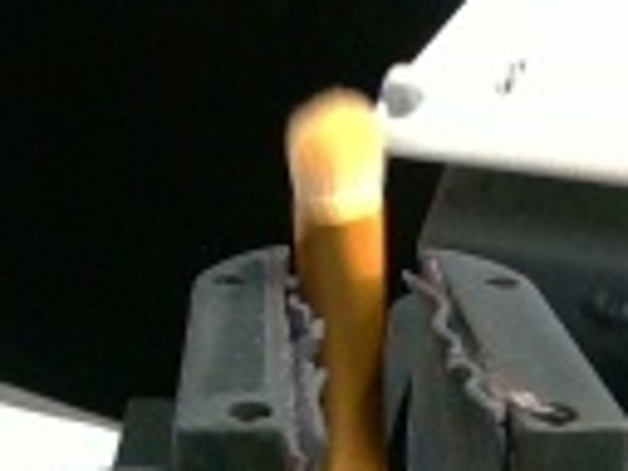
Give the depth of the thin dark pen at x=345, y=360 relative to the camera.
Somewhere near 0.099 metres.
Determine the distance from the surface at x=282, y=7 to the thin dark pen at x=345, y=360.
They're about 1.040 metres apart.
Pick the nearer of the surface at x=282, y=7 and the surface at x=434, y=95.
The surface at x=434, y=95 is closer.
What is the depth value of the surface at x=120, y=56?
Around 1.156 metres.
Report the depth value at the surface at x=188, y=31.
Maybe 1.135 metres.
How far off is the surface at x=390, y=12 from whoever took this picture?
I'd estimate 1.090 metres.
